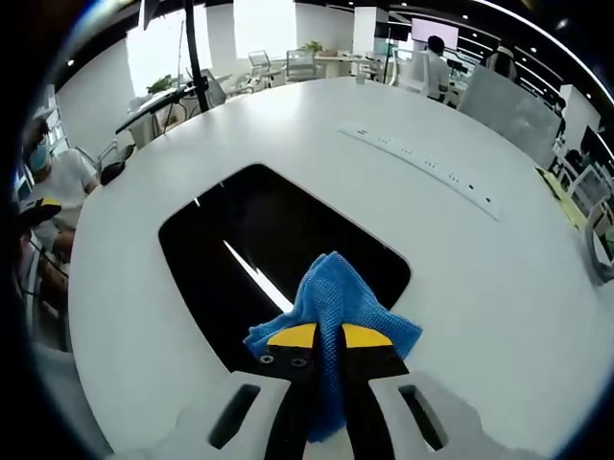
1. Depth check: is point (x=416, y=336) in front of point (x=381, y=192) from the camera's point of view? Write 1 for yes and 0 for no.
1
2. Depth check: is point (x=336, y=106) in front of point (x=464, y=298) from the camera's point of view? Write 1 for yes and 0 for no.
0
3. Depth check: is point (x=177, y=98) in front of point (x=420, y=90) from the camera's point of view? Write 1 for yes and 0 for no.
1
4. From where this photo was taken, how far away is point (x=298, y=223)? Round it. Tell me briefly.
Point (x=298, y=223) is at a depth of 19 cm.
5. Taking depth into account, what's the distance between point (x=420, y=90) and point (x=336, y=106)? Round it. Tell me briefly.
Point (x=420, y=90) and point (x=336, y=106) sit about 165 cm from each other.
